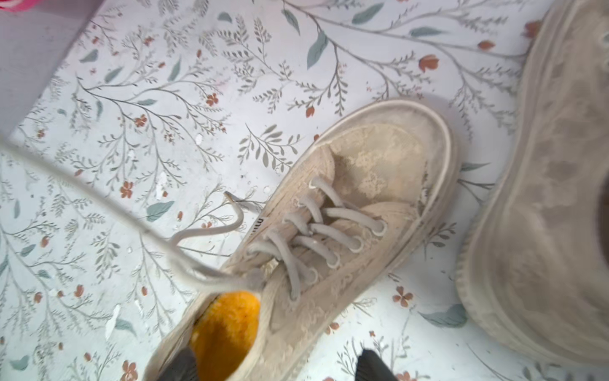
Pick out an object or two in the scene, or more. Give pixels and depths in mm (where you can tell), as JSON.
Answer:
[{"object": "beige lace-up canvas shoe", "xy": [352, 203]}, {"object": "fuzzy orange insole", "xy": [225, 325], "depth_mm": 179}]

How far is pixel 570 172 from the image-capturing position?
14.8 cm

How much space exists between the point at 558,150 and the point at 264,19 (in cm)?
27.4

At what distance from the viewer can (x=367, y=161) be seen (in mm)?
187

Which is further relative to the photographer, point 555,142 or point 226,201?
point 226,201

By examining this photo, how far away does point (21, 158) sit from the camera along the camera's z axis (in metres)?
0.34

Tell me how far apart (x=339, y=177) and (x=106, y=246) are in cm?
24.8

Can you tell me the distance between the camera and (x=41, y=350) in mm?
249

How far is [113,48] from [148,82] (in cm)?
9.3

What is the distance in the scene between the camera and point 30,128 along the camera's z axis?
35.0 centimetres

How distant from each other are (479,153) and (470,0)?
0.13 meters

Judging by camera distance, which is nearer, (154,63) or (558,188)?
(558,188)

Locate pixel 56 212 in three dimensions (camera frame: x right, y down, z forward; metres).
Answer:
(-0.287, 0.023, 0.297)

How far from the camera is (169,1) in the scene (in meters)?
0.36

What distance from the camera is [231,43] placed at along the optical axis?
31.1 cm

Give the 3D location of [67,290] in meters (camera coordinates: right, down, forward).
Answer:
(-0.246, 0.096, 0.263)

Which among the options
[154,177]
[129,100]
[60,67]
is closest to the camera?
[154,177]

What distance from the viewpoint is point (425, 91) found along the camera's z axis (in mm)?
245
